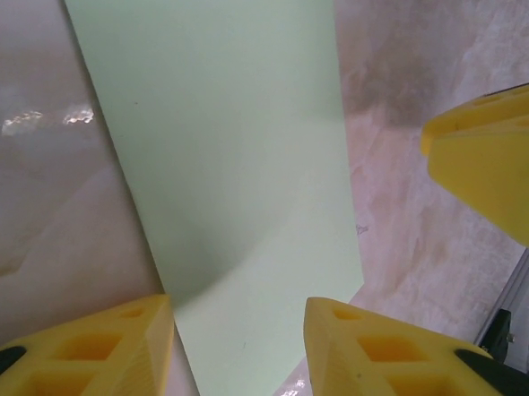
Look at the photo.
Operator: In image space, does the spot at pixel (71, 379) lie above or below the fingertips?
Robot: below
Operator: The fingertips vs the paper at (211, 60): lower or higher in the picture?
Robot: lower
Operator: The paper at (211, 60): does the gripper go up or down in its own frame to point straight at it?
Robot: up
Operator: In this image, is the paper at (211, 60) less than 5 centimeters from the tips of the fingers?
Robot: no
